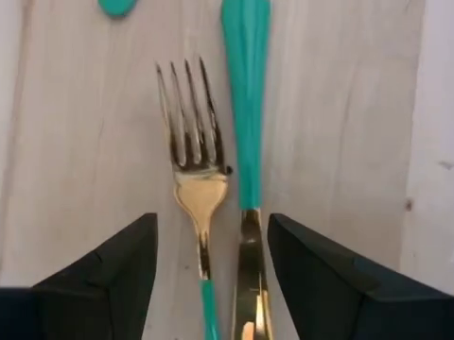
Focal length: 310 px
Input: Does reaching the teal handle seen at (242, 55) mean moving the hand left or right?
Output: right
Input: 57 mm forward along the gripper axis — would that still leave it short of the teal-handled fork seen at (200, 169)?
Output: nope
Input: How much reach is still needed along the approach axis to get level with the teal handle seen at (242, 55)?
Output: about 1.9 in
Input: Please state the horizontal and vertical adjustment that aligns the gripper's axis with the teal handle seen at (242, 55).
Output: right 0.6 in and up 2.2 in
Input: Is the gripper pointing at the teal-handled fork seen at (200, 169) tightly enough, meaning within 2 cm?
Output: yep
